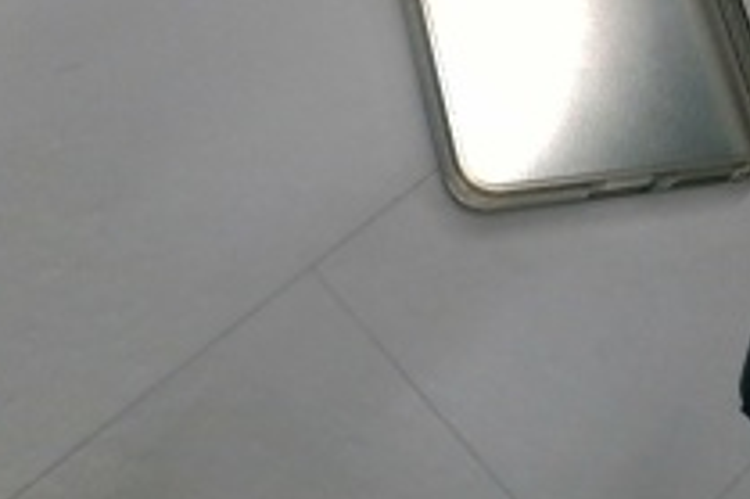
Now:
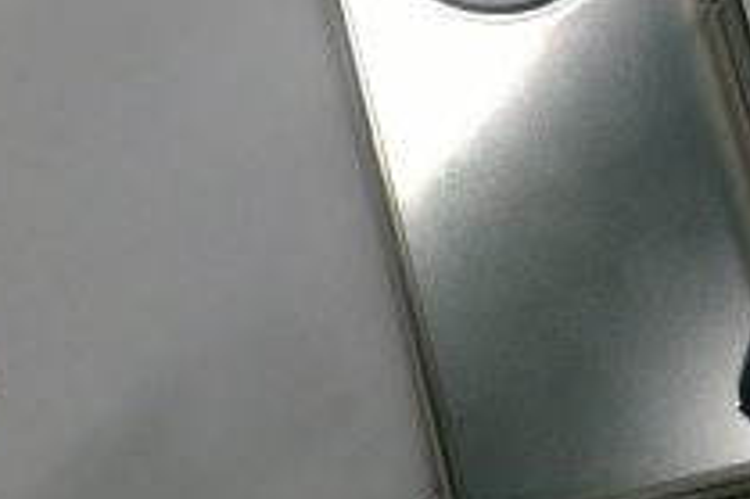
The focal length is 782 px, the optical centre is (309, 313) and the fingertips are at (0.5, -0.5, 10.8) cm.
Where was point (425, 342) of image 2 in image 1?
[432, 47]
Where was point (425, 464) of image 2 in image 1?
[428, 147]
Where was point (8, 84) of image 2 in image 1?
out of view
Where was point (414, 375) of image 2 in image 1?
[421, 78]
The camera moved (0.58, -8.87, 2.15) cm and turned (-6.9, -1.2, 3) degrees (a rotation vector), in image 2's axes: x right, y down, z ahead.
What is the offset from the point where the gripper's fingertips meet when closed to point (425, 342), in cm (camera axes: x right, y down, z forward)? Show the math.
In image 1: (432, 47)
Lens distortion: small
With the camera's turn undone = (432, 47) rotated by (6.9, 1.2, -3) degrees = (438, -71)
Parallax in y = -71 - 342 = -413 px
Pixels from centre = -71 - 313 = -384 px
Depth = (focal length * move down - pixels from centre * move ahead) / parallax = (782 * (-8.87) - (-384) * 2.15) / (-413) = (-6936.34 - (-825.6)) / (-413) = -6110.74 / (-413) = 14.8 cm
Right of the camera = (x - centre x) * depth / focal length = (425 - 309) * 14.8 / 782 = 2.2 cm
Down from the camera = (y - centre y) * depth / focal length = (342 - 313) * 14.8 / 782 = 0.5 cm
From the fingertips = (right, down, depth) - fingertips = (2.2, 0.5, 14.8) - (0.5, -0.5, 10.8) = (1.7, 1.0, 4.0) cm
Between the fingers? no
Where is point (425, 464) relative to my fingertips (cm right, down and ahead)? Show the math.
In image 1: (428, 147)
Lens distortion: small
With the camera's turn undone = (428, 147) rotated by (6.9, 1.2, -3) degrees = (437, 38)
Parallax in y = 38 - 464 = -426 px
Pixels from centre = 38 - 313 = -275 px
Depth = (focal length * move down - pixels from centre * move ahead) / parallax = (782 * (-8.87) - (-275) * 2.15) / (-426) = (-6936.34 - (-591.25)) / (-426) = -6345.09 / (-426) = 14.9 cm
Right of the camera = (x - centre x) * depth / focal length = (425 - 309) * 14.9 / 782 = 2.2 cm
Down from the camera = (y - centre y) * depth / focal length = (464 - 313) * 14.9 / 782 = 2.9 cm
From the fingertips = (right, down, depth) - fingertips = (2.2, 2.9, 14.9) - (0.5, -0.5, 10.8) = (1.7, 3.4, 4.1) cm
Between the fingers? no
